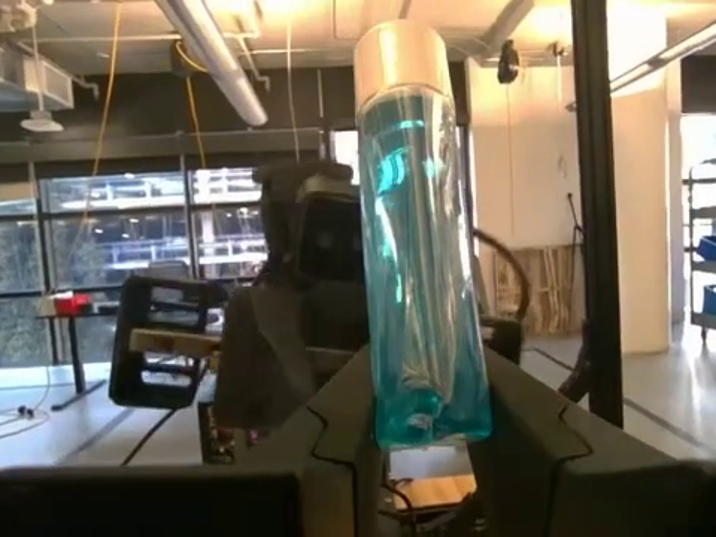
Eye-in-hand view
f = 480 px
The estimated depth of the blue translucent tube from the camera is 0.08 meters.
Side to side, the width of the blue translucent tube is about 0.02 meters.
The actual length of the blue translucent tube is close to 0.07 meters.
The segment joining the white cap at pixel column 399, row 51 and the blue translucent tube at pixel column 431, row 394 has a length of 0.07 meters.
